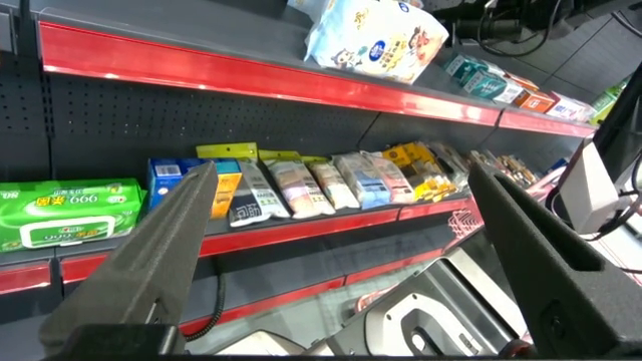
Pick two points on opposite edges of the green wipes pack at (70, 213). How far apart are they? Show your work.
Real size ≈ 10.9 cm
Endpoints: (69, 181), (72, 243)
Size in pixels = sqrt((72 - 69)^2 + (243 - 181)^2) = 62 px
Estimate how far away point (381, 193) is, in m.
0.994
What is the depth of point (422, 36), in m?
0.495
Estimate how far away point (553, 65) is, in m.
1.319
